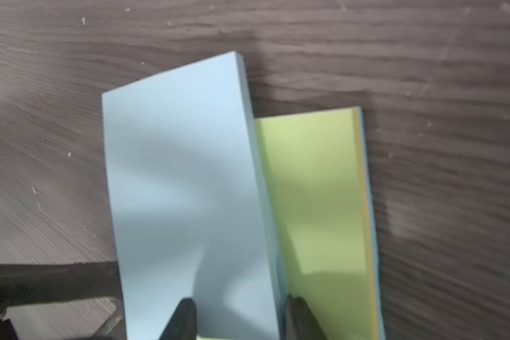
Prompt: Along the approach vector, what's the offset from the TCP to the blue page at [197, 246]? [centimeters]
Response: 0.7cm

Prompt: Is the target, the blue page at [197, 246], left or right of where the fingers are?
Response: left

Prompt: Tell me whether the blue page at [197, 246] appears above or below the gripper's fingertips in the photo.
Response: above

